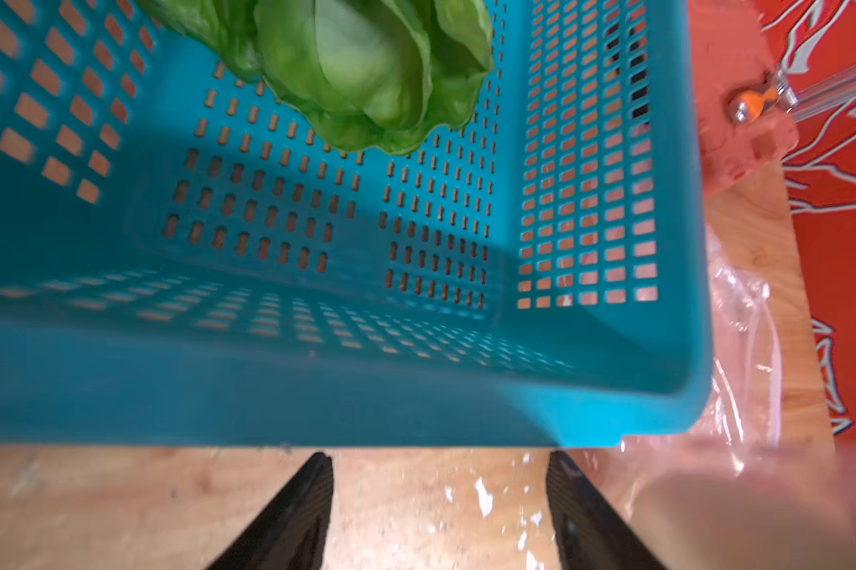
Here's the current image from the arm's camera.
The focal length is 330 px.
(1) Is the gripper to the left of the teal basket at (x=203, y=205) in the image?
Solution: No.
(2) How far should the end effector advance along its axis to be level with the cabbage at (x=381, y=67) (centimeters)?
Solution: 10.3
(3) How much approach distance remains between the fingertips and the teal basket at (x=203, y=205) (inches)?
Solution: 3.3
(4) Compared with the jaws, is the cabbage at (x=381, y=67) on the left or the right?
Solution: left
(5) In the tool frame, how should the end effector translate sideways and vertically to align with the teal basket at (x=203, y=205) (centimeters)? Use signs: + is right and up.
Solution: [-10.5, 5.1]
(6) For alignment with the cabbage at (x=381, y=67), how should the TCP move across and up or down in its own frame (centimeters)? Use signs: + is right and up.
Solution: [-2.4, 10.2]
